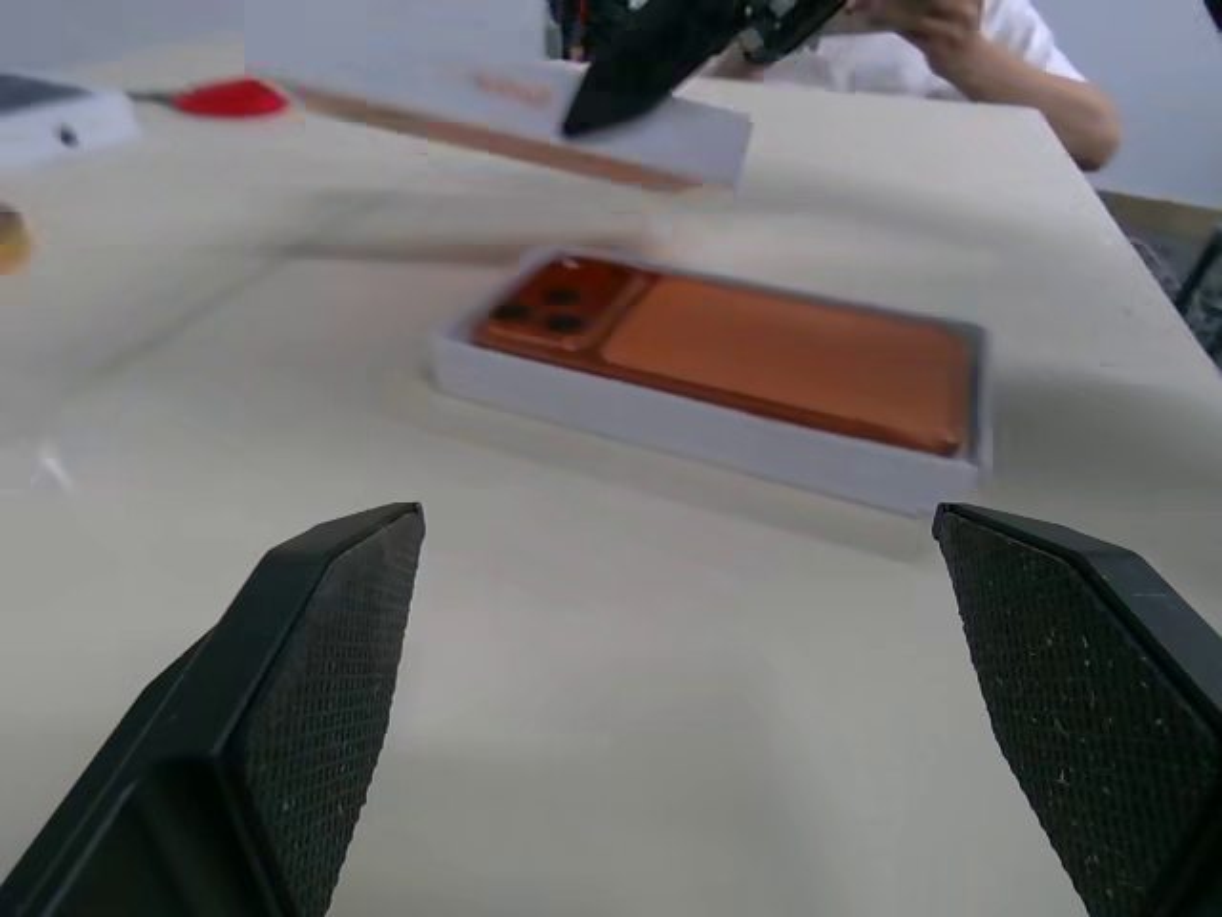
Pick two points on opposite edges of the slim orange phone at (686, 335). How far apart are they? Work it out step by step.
Actual size: about 15.7 cm
Opposite edges: (505, 297), (970, 395)
Size in the image = sqrt((970 - 505)^2 + (395 - 297)^2) = 475 px
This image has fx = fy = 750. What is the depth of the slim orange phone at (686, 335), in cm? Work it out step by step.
Depth = focal length * actual size / size in the image = 750 * 15.7 / 475 = 24.8 cm
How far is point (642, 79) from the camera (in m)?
0.268
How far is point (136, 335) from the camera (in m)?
0.274
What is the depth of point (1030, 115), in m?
0.627
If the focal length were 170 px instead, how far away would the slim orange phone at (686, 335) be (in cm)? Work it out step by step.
Depth = focal length * actual size / size in the image = 170 * 15.7 / 475 = 5.6 cm
